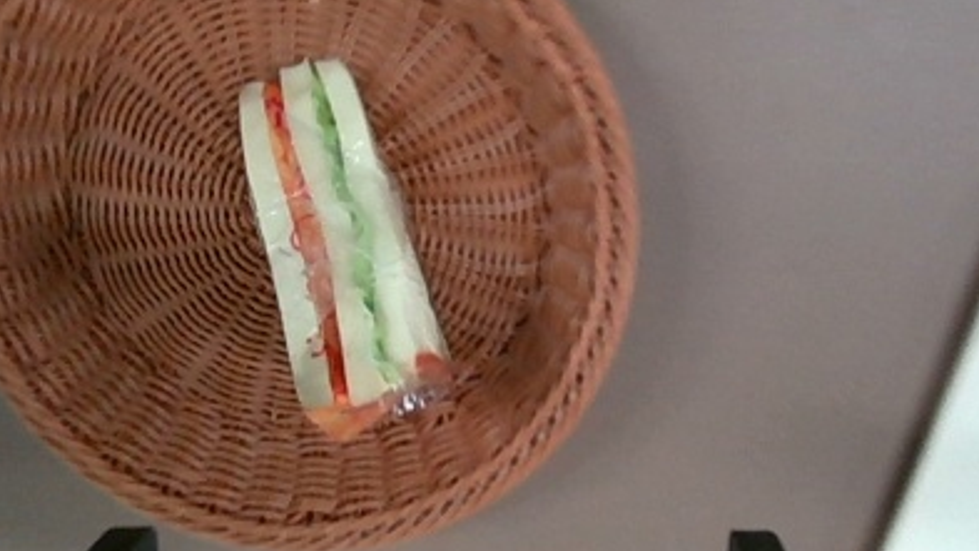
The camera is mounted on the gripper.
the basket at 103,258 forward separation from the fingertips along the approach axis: 29 cm
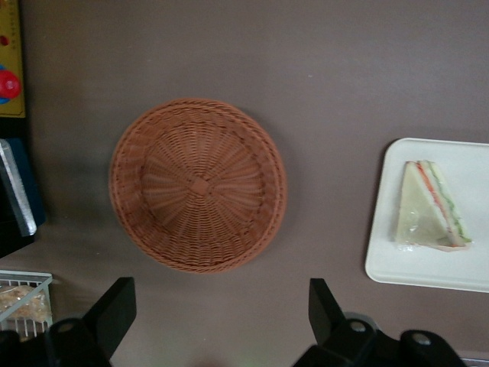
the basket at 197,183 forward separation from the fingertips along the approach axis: 37 cm
